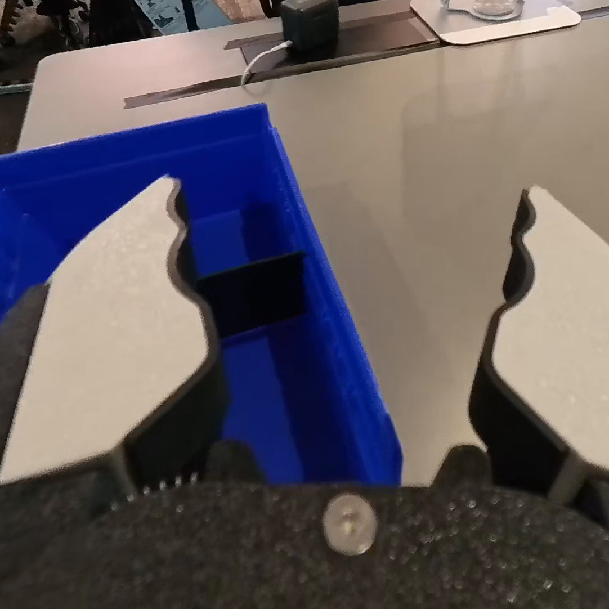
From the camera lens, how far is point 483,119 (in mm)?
468

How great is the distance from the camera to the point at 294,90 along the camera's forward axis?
1.732 feet

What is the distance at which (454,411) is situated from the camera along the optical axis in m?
0.31

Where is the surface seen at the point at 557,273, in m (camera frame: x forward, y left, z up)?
(0.086, -0.051, 0.007)

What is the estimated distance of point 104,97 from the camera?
1.821 ft

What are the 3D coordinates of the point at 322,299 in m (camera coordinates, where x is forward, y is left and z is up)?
(0.278, -0.013, 0.007)

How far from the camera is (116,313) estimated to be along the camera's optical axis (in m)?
0.09

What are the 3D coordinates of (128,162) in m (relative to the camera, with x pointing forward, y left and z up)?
(0.362, 0.137, 0.117)

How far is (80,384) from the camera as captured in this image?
75mm

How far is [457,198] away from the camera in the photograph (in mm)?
410

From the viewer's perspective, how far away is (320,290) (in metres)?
0.28

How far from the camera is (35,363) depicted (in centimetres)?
7.9
